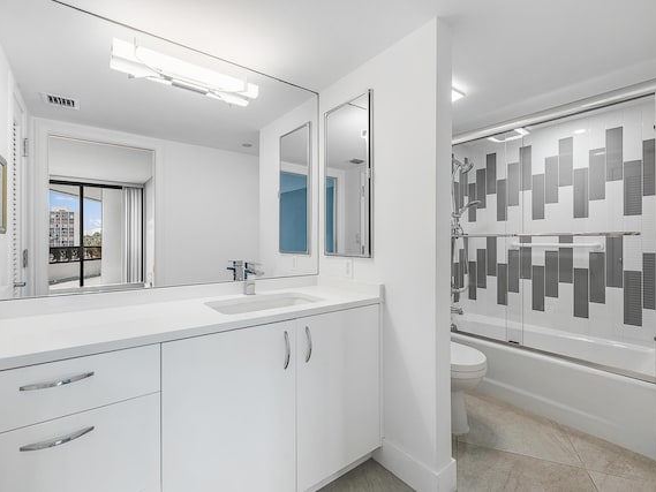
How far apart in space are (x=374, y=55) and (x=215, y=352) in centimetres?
172

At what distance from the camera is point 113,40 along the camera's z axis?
1459mm

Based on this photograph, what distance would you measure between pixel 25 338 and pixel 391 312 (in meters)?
1.48

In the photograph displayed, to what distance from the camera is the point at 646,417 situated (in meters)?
1.78

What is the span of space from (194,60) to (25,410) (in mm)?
1682

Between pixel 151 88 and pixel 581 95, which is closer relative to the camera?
pixel 151 88

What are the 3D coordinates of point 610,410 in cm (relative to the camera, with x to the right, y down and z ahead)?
(171, 100, 191)

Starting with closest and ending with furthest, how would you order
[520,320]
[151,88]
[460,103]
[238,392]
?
[238,392] < [151,88] < [460,103] < [520,320]

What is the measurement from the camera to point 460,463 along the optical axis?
1708 mm

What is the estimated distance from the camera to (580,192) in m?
2.71

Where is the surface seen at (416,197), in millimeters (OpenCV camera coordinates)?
(444, -242, 1578)

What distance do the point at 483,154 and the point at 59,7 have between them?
11.0ft

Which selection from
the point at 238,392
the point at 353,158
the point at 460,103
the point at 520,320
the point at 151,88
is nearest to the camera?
the point at 238,392

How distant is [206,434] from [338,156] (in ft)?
5.31

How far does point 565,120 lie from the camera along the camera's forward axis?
2640 mm

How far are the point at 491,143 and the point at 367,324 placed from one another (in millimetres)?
2516

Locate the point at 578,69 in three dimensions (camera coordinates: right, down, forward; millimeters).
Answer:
(1536, -1084, 1934)

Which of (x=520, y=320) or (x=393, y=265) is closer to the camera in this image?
(x=393, y=265)

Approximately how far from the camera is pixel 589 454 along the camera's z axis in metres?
1.78

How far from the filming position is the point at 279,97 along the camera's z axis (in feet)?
6.71

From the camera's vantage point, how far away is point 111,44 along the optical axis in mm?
1469

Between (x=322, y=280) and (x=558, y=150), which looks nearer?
(x=322, y=280)

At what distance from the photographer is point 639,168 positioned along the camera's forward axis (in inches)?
93.4
